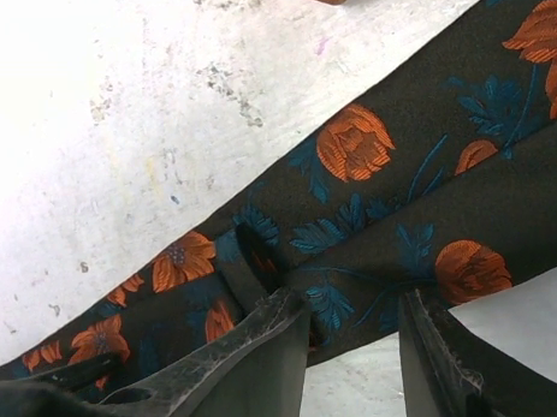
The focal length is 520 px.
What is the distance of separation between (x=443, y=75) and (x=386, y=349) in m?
0.09

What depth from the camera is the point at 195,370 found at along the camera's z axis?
8.6 centimetres

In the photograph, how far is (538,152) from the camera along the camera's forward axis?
0.12 meters

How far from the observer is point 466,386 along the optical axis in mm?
72

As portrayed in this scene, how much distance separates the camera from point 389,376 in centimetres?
17.2

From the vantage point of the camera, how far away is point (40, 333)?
289 mm

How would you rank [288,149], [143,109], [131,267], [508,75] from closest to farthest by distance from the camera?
[508,75], [288,149], [143,109], [131,267]

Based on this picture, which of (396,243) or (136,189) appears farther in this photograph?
(136,189)

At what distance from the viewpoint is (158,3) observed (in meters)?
0.20

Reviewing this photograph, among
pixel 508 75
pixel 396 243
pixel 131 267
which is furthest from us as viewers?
pixel 131 267

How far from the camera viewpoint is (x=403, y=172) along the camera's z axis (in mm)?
150

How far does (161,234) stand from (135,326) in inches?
1.62

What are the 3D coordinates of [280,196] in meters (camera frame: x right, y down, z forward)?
(0.001, -0.004, 0.172)

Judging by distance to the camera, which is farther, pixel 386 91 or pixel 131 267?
pixel 131 267

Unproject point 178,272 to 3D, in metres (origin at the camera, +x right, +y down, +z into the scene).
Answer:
(-0.037, 0.025, 0.207)

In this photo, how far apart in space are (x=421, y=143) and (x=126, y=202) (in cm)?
13.4

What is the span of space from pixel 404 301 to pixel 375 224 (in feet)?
0.09

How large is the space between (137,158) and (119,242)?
41 mm

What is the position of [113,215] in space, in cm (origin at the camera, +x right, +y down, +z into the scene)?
(-6.9, 0.3, 23.7)

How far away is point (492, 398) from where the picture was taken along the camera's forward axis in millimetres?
65

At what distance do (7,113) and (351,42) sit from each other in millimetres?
180

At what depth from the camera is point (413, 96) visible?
0.467 ft
